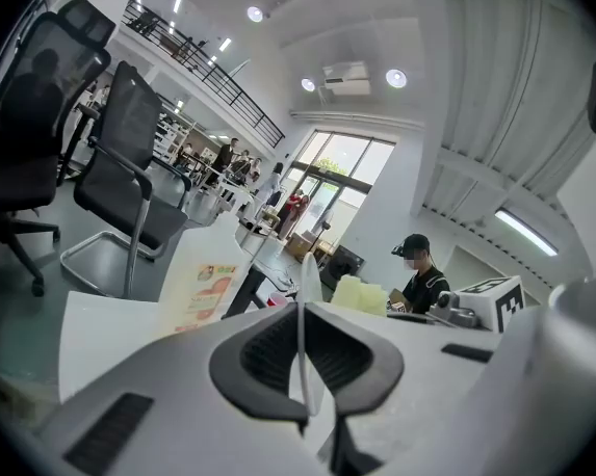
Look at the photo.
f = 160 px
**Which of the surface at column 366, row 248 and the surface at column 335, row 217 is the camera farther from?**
the surface at column 335, row 217

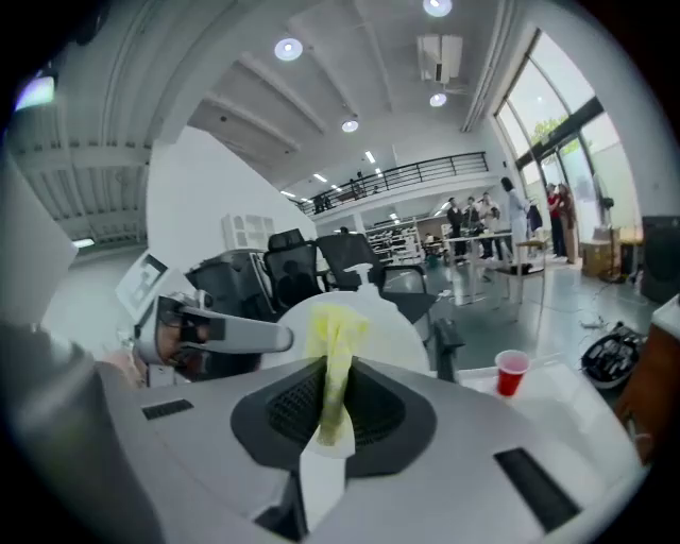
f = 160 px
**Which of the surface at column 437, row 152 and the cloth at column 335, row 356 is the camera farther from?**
the surface at column 437, row 152

